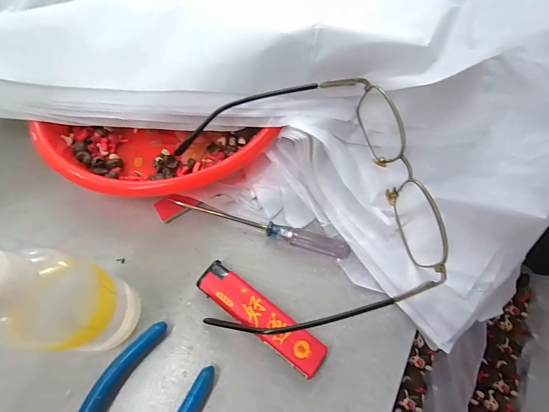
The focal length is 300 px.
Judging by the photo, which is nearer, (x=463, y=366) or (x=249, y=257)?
(x=249, y=257)

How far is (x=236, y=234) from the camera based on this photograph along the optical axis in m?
0.194

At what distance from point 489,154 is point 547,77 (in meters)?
0.074

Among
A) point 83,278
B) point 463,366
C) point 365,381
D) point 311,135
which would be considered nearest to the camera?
point 83,278

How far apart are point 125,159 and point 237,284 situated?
4.80 inches

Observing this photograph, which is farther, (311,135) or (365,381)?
(311,135)

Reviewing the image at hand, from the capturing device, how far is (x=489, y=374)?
1.150 feet

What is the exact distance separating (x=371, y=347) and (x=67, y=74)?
25.2 cm

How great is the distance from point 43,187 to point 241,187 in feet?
0.454

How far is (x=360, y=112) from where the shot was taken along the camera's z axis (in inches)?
8.34

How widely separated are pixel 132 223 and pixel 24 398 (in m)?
0.102

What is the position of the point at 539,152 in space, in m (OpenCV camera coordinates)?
(0.174, -0.035, 0.195)

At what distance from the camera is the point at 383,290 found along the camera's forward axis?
0.176 m

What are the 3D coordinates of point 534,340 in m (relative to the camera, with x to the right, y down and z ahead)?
(0.318, 0.165, 0.364)

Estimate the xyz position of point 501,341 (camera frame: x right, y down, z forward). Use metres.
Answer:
(0.279, 0.166, 0.366)

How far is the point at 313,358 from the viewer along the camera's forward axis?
0.152 m

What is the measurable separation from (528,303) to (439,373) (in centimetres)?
16.1

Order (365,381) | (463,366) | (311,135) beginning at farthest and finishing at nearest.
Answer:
(463,366) > (311,135) > (365,381)

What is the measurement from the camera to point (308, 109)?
0.196m

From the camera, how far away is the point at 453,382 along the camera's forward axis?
1.106ft

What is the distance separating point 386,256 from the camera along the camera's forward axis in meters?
0.182

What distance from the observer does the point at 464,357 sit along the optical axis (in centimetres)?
35.3

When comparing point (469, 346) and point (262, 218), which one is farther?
point (469, 346)
